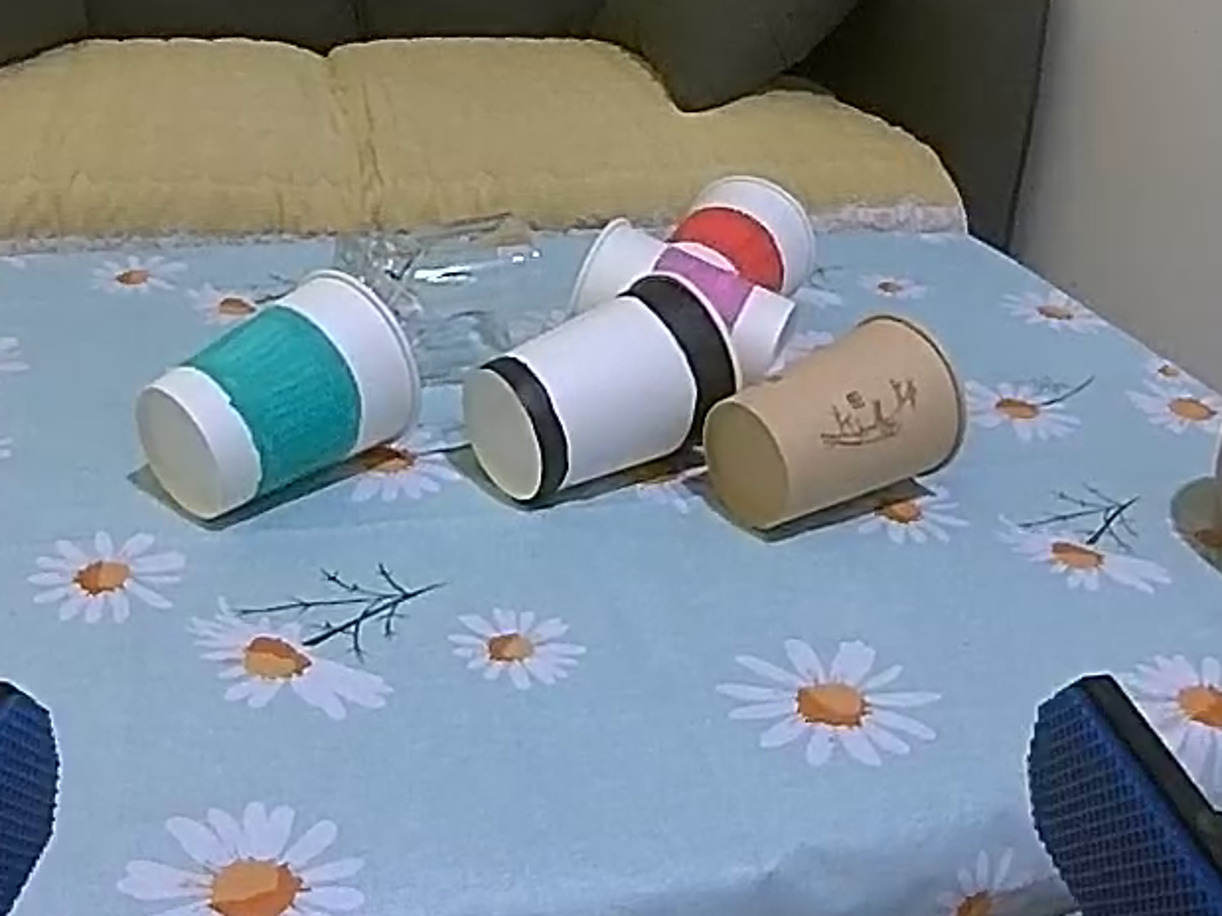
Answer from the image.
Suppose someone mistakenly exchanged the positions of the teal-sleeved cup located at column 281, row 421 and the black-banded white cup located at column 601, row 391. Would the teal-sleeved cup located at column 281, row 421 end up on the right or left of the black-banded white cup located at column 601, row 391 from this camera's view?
Right
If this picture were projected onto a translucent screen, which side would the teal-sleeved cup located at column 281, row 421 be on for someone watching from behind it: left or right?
Right
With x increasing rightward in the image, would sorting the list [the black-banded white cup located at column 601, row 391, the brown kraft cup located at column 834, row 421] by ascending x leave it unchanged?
Yes
